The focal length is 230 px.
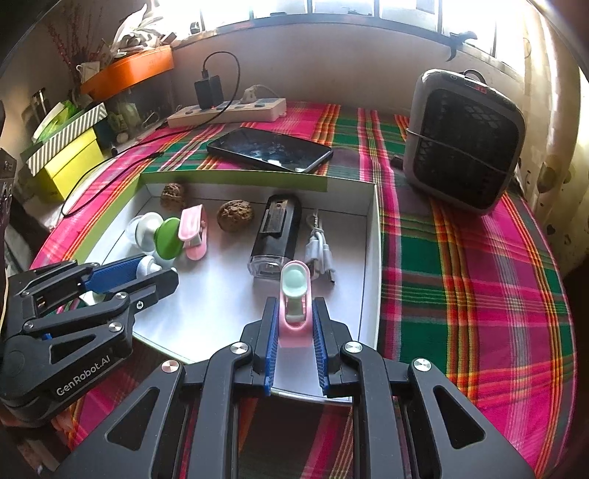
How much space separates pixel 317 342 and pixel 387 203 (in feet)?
0.512

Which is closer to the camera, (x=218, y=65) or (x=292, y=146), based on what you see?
(x=292, y=146)

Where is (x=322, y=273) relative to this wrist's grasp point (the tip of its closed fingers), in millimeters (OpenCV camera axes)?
(18, -20, 14)

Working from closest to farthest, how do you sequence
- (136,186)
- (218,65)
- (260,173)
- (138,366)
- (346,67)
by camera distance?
(138,366) → (260,173) → (136,186) → (346,67) → (218,65)

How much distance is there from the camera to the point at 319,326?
0.095 metres

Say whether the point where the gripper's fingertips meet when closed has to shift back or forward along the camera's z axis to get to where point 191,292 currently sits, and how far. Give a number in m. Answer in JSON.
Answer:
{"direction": "forward", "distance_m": 0.019}

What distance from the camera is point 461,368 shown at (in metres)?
0.101

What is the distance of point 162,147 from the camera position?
1.073 feet

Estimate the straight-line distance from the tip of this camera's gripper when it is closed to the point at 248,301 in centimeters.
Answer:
3.3

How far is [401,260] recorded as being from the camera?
15.8cm

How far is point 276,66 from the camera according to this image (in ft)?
1.270

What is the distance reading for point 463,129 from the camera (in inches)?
5.25

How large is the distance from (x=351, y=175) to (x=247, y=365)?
0.697ft

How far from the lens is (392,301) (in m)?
0.138

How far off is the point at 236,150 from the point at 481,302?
300 mm

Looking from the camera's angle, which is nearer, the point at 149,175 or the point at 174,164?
the point at 149,175

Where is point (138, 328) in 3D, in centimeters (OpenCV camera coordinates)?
(-11.2, 5.9, 13.0)

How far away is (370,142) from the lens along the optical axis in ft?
0.933

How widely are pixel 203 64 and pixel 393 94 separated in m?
0.449

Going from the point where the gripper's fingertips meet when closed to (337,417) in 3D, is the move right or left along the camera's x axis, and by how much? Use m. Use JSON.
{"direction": "right", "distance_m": 0.023}

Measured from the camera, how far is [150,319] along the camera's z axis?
13.4cm

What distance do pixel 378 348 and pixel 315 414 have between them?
0.054 metres

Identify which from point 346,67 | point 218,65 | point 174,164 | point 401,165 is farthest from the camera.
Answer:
point 218,65

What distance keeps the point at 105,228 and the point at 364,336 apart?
9.45 inches

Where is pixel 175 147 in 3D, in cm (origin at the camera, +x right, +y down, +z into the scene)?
(-19.5, -16.6, 31.6)

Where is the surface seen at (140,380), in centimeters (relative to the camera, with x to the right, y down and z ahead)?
(-10.3, 9.0, 10.7)

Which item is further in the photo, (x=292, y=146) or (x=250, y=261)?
(x=292, y=146)
